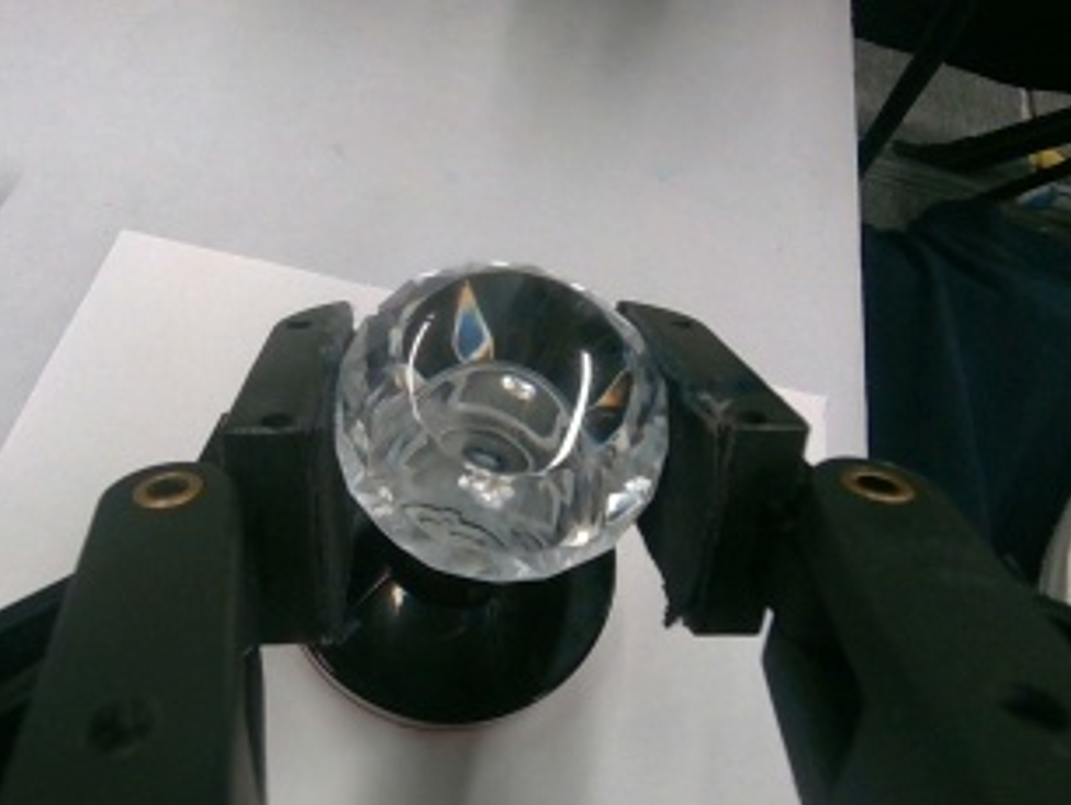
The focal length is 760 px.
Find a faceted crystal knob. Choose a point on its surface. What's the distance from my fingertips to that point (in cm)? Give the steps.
Where the fingertips would meet: pixel (479, 387), depth: about 10.8 cm
Faceted crystal knob: pixel (498, 393), depth: about 8.6 cm
Forward = object depth - fingertip depth = 8.6 - 10.8 = -2.2 cm
Right of the fingertips: about 0.1 cm
Down from the fingertips: about 0.2 cm
Total distance = sqrt(forward^2 + right^2 + down^2) = sqrt((-2.2)^2 + 0.1^2 + 0.2^2) = 2.2 cm
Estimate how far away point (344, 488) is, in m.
0.088
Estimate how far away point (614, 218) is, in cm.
17.5
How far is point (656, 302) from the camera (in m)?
0.166
